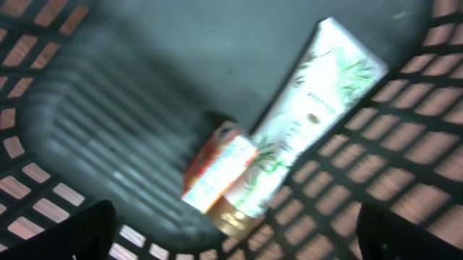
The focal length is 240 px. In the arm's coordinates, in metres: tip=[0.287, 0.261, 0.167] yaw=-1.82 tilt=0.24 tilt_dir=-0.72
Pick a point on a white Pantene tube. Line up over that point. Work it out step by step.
White Pantene tube: pixel (340, 71)
Going straight down, the gripper lands at: (217, 141)
Gap right in the picture: about 0.112 m
Gap up in the picture: about 0.058 m
Picture right, in the arm's axes = (cos(yaw), sin(yaw)) = (cos(-1.82), sin(-1.82)) = (-0.247, -0.969)
Picture up, in the arm's axes = (-sin(yaw), cos(yaw)) = (0.969, -0.247)
Move = gap right * picture right + gap up * picture up = 0.112 * (-0.247, -0.969) + 0.058 * (0.969, -0.247) = (0.029, -0.123) m
New position = tip + move = (0.287, 0.261) + (0.029, -0.123) = (0.316, 0.138) m
Length of the move = sqrt(0.029^2 + (-0.123)^2) = 0.126 m
Lined up already (within 0.02 m)? 0.126 >= 0.02, so no
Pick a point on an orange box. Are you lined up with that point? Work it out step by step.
Orange box: pixel (228, 152)
Going straight down, the gripper lands at: (217, 141)
Gap right in the picture: about 0.009 m
Gap up in the picture: about -0.006 m
Picture right, in the arm's axes = (cos(yaw), sin(yaw)) = (cos(-1.82), sin(-1.82)) = (-0.247, -0.969)
Picture up, in the arm's axes = (-sin(yaw), cos(yaw)) = (0.969, -0.247)
Move = gap right * picture right + gap up * picture up = 0.009 * (-0.247, -0.969) + (-0.006) * (0.969, -0.247) = (-0.008, -0.007) m
New position = tip + move = (0.287, 0.261) + (-0.008, -0.007) = (0.279, 0.254) m
Length of the move = sqrt((-0.008)^2 + (-0.007)^2) = 0.011 m
Lined up (within 0.02 m)? 0.011 < 0.02, so yes
